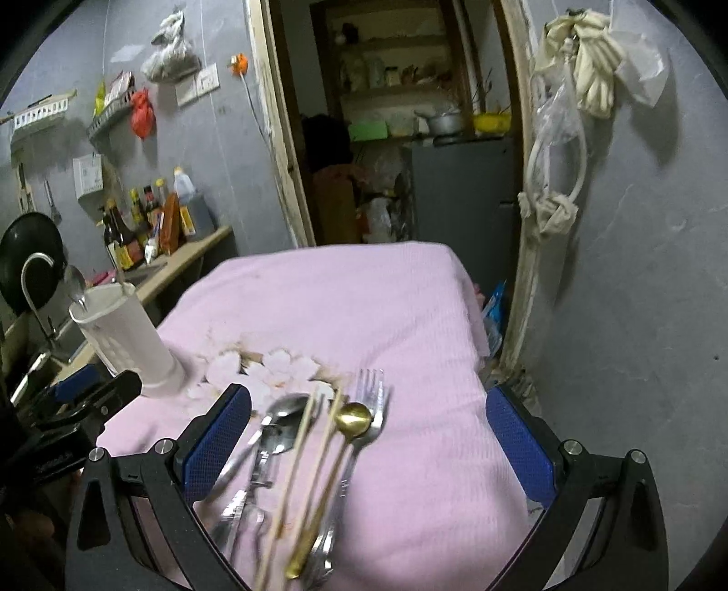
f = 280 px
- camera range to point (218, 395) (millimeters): 254
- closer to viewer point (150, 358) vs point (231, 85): point (150, 358)
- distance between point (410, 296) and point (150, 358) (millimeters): 327
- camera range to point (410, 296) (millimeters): 356
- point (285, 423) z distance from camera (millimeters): 218
